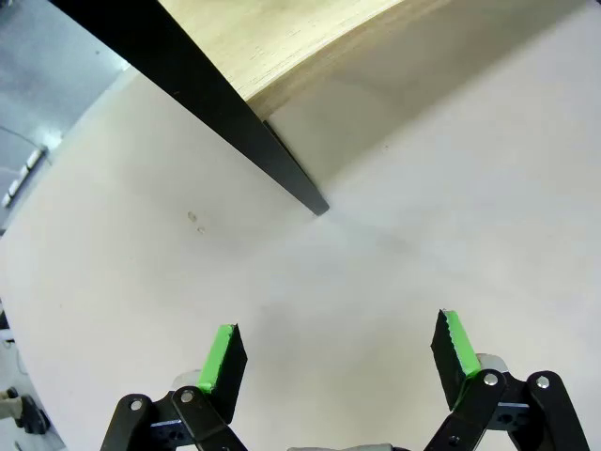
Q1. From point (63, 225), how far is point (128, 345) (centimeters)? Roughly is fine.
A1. I get 14 centimeters.

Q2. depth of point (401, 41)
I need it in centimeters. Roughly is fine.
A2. Point (401, 41) sits about 24 centimeters away.

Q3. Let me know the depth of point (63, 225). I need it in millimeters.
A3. Depth: 290 millimeters.

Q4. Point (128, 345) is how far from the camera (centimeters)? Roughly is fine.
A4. It's about 26 centimeters away.

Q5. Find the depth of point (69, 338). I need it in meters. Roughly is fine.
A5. It's roughly 0.28 meters from the lens.

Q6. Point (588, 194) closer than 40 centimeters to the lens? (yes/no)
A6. yes

